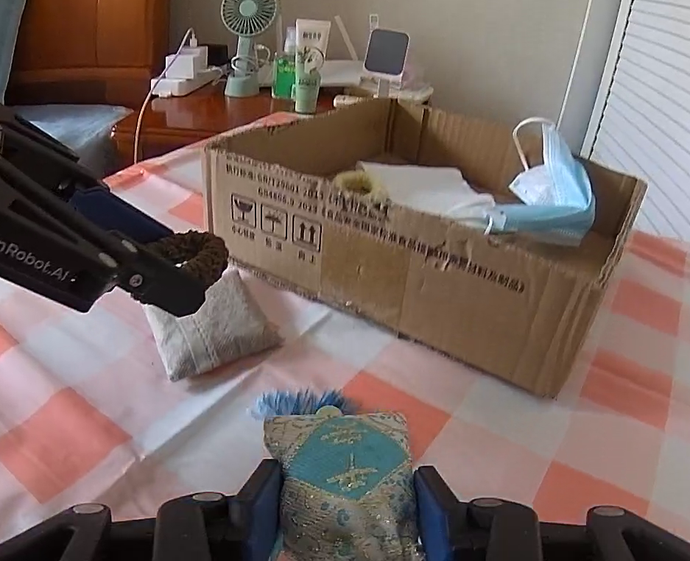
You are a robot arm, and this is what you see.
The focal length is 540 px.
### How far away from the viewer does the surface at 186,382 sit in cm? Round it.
Close to 27 centimetres.

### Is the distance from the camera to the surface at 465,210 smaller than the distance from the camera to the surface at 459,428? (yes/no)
No.

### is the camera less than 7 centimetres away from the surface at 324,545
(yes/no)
No.

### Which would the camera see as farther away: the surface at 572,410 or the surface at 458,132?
I'd go with the surface at 458,132.

